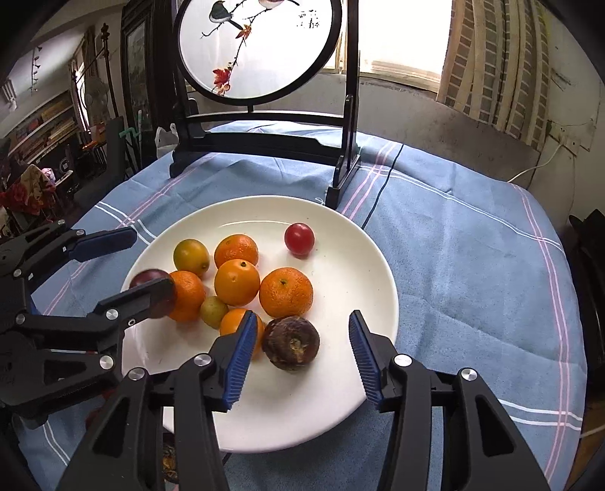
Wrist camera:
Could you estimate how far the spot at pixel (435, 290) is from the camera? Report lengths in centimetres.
21.3
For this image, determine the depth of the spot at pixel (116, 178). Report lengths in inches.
53.4
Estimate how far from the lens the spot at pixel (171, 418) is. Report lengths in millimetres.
110
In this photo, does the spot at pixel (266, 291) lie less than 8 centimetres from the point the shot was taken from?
No
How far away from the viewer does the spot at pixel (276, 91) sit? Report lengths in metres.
0.288
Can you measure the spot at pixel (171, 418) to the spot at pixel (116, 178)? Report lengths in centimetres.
204.5
